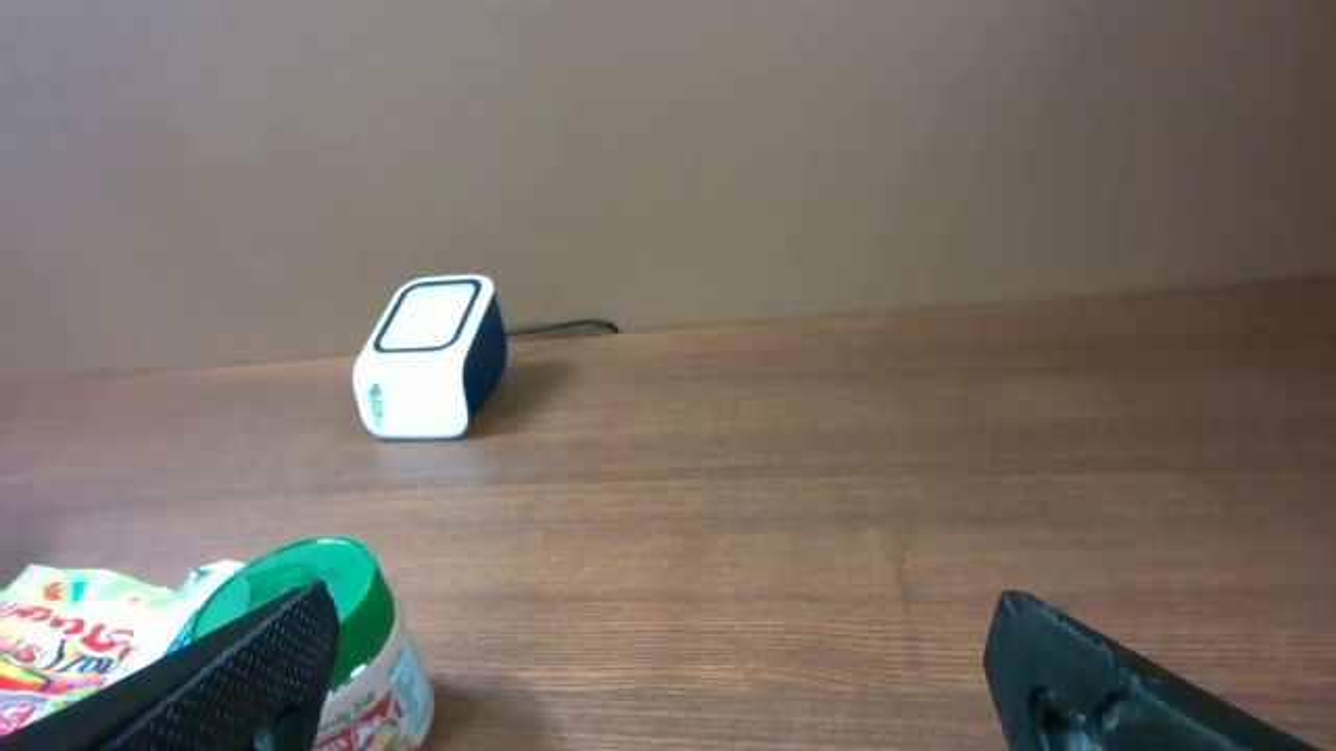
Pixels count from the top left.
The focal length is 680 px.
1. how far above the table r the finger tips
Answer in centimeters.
Approx. 17.7 centimetres
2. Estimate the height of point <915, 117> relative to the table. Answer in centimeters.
Approx. 16.0 centimetres
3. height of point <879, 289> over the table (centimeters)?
Approx. 1.8 centimetres
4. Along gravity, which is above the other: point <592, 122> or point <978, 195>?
Point <592, 122>
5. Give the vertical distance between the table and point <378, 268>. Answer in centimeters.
Approx. 8.4 centimetres
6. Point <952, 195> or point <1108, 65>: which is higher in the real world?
Point <1108, 65>
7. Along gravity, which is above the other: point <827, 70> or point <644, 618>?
Point <827, 70>
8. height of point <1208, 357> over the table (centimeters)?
Approx. 0.0 centimetres
